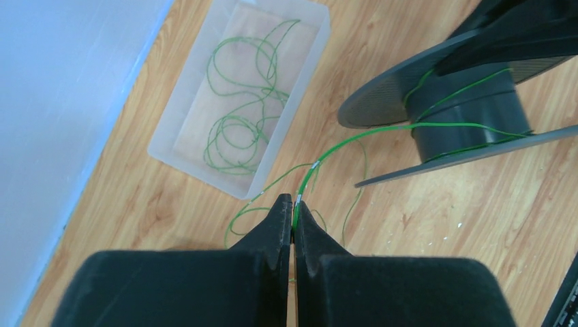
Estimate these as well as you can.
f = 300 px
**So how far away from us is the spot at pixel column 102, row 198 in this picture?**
0.507 m

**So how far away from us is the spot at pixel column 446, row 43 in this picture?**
0.166 m

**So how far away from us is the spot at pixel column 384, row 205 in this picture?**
0.421 m

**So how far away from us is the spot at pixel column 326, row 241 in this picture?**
0.090 m

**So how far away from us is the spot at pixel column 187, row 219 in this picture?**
0.475 m

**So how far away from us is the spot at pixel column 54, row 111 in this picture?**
0.423 m

